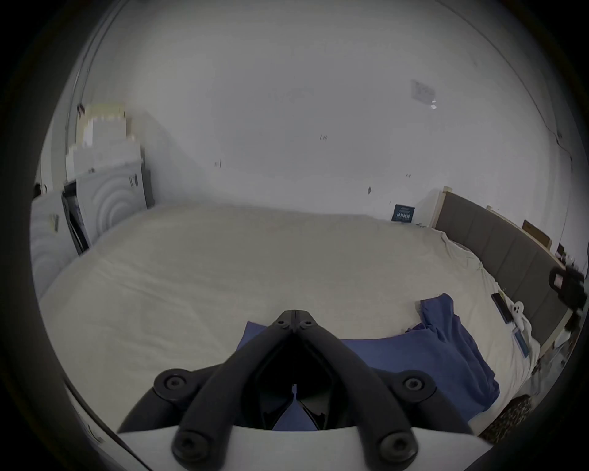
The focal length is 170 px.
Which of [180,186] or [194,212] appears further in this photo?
[180,186]

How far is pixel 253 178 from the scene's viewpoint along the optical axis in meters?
1.020

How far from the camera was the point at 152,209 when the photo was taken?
0.827 metres

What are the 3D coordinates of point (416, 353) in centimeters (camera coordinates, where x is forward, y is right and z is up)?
(27.3, 27.8, -26.9)

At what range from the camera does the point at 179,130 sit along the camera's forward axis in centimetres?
86.2

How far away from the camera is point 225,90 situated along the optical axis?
2.497ft

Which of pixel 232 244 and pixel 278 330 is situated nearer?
pixel 278 330

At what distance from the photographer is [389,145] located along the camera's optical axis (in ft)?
2.924

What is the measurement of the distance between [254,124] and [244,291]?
0.924 meters

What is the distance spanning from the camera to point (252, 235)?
0.684 meters

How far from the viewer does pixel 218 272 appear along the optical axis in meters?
0.469

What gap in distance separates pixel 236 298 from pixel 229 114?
102.7 centimetres

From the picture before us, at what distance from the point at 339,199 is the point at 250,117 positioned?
2.439 ft

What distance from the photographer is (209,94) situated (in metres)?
0.765

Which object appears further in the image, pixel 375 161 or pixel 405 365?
pixel 375 161

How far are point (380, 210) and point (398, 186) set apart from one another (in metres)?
0.212

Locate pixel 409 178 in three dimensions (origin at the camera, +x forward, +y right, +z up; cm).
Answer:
(97.3, 77.3, 38.9)

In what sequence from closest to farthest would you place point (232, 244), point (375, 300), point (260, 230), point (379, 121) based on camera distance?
point (375, 300) < point (232, 244) < point (260, 230) < point (379, 121)

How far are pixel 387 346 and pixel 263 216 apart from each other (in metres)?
0.783

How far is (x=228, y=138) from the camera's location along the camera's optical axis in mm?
906

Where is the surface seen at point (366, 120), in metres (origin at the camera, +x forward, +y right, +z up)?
(0.833, 0.426, 0.692)

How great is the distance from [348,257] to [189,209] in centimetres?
87.2

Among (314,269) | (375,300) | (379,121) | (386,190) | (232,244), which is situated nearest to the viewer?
(375,300)
